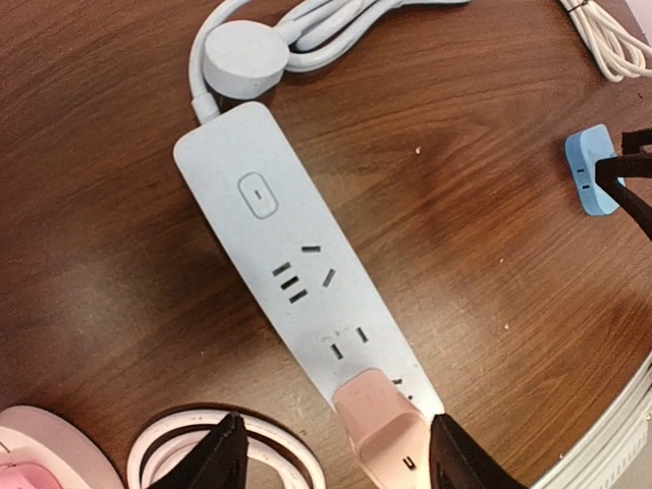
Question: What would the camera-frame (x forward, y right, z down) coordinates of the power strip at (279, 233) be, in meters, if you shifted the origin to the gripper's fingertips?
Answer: (0.040, -0.023, -0.061)

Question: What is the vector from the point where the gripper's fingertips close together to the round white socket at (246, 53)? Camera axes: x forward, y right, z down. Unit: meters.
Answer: (0.029, -0.038, -0.136)

